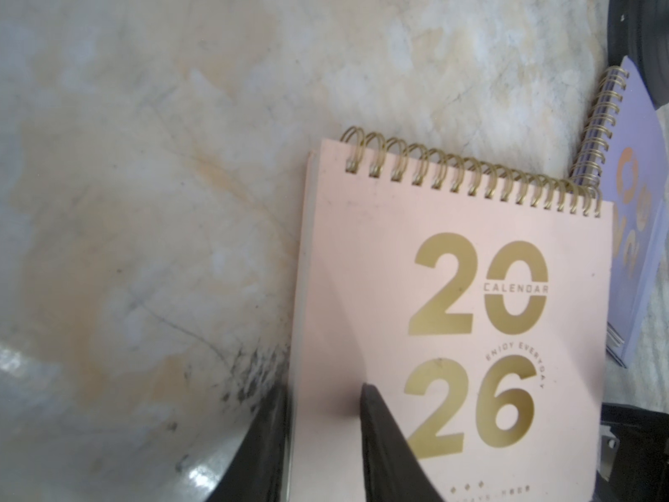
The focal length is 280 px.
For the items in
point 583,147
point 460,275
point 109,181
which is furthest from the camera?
point 583,147

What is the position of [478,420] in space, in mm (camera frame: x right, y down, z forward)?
(56, 62, 113)

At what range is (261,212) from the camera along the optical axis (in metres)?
0.088

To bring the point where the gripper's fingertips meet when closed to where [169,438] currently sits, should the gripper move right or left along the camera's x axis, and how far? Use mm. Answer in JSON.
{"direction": "left", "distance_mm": 45}

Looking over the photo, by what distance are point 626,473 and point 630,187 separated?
170 millimetres

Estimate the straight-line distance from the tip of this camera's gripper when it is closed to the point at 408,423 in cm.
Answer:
3.1

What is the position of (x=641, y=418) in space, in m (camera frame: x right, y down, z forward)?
(0.163, 0.083, 0.157)

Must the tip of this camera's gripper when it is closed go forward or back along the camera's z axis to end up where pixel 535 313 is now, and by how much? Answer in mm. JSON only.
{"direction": "forward", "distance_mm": 24}

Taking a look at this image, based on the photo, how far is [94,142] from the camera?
67 mm

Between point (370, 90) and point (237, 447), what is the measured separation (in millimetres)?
126

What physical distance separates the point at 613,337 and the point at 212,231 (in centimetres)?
29.6

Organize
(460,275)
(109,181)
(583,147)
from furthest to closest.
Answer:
(583,147), (460,275), (109,181)

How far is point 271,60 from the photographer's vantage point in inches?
3.39

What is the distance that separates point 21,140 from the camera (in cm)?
6.1

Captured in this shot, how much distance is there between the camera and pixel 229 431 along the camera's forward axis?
0.090 metres

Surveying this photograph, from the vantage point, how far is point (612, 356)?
26.0 centimetres

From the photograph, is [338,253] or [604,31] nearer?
[338,253]

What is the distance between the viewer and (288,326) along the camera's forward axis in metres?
0.097

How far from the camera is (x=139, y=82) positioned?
70 mm

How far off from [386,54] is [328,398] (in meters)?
0.118

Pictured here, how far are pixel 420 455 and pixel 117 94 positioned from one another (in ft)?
0.461

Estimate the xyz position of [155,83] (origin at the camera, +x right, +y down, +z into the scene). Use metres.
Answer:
(-0.047, -0.042, 0.072)

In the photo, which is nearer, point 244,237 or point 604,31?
point 244,237

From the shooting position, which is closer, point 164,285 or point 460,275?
point 164,285

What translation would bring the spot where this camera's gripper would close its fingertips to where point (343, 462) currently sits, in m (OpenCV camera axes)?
(0.006, 0.016, -0.004)

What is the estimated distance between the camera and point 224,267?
0.084m

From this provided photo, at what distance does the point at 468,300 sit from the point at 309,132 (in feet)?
0.266
